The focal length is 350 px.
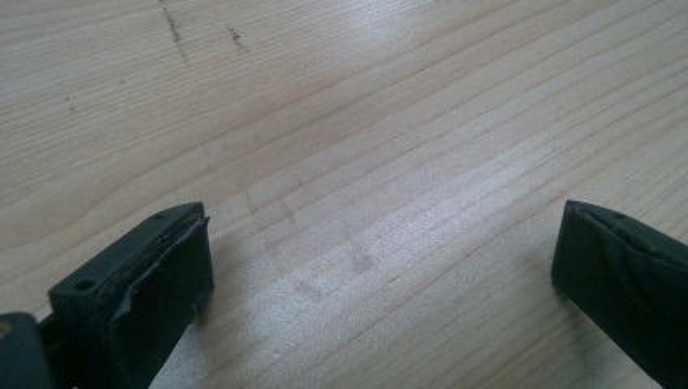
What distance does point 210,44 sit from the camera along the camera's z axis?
137 millimetres

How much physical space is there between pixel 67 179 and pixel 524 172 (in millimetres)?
146

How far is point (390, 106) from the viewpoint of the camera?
0.404 feet

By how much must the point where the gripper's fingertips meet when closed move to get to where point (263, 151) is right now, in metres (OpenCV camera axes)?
(-0.036, -0.022, 0.002)

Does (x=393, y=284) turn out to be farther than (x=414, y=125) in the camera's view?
No

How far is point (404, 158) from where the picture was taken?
0.374 feet

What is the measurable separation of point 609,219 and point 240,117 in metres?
0.108

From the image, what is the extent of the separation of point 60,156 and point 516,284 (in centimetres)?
14.7

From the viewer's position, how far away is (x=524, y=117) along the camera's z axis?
121 millimetres

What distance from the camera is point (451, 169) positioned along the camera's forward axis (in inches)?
4.42

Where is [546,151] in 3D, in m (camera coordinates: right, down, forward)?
(0.066, -0.014, 0.115)

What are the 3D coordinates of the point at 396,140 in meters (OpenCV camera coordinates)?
(0.017, -0.018, 0.117)

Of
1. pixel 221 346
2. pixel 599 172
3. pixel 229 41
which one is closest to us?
pixel 221 346

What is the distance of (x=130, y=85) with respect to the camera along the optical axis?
128 mm

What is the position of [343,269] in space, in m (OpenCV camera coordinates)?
(0.000, 0.021, 0.099)

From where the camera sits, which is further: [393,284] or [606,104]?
[606,104]

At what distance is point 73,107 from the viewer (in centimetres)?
12.4

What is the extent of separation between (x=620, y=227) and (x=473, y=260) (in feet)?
0.122

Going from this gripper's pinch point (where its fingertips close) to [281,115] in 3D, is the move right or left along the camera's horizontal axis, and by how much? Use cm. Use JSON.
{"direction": "left", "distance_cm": 3.1}

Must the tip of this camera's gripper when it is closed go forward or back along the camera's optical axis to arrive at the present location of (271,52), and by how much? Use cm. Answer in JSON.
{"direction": "forward", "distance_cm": 2.1}

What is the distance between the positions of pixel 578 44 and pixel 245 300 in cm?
15.3

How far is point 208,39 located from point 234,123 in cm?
4.4

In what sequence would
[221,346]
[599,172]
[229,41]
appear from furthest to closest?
[229,41]
[599,172]
[221,346]

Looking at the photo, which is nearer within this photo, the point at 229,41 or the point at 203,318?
the point at 203,318

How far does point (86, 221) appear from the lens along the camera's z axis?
0.346 feet

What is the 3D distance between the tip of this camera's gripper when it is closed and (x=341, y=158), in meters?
0.022

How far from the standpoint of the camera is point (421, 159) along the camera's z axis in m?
0.114
